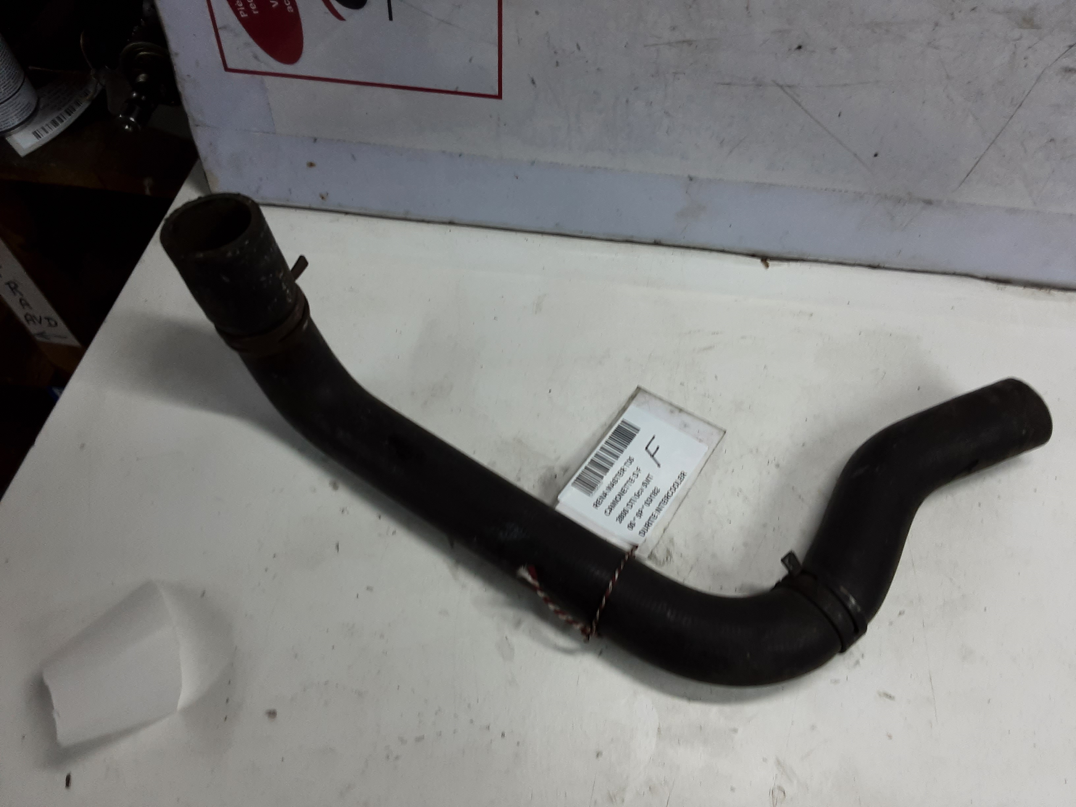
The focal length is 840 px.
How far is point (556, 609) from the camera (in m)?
0.456
